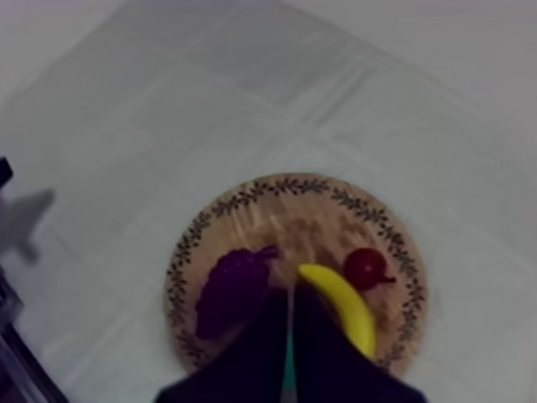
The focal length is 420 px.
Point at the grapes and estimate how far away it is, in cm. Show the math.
Position in the image: (227, 290)
Endpoints: (213, 339), (252, 250)
Apparent span = √((252 - 213)² + (339 - 250)²) = 97 px
Physical span ≈ 10.7 cm
Distance = focal length · physical span / apparent span = 420 · 10.7 / 97 = 46.3 cm
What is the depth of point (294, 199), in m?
0.506
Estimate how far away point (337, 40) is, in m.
0.628
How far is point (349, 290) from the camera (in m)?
0.433
